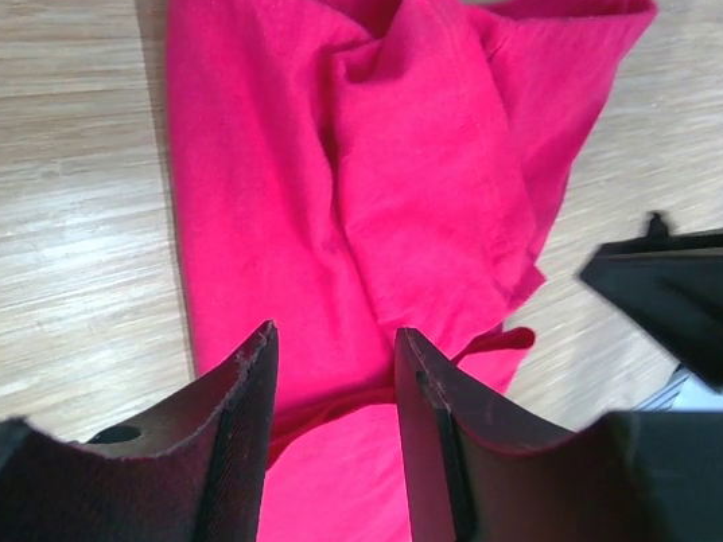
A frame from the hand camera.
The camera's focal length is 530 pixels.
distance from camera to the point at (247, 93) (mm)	182
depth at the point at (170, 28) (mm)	157
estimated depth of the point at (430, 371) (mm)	104
